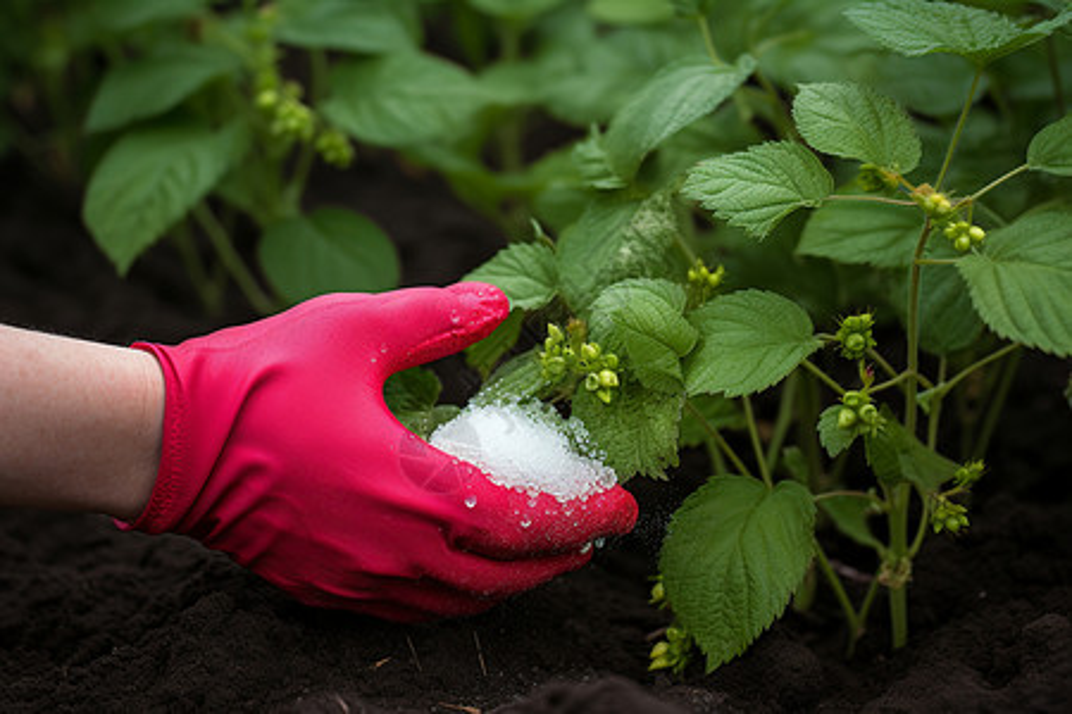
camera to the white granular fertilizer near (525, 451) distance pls 64.5cm
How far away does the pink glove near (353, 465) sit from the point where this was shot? 63.0cm
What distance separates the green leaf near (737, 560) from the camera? 63.5cm
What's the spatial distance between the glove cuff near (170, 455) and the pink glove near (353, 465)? 6.9cm
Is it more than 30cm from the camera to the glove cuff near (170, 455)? Yep
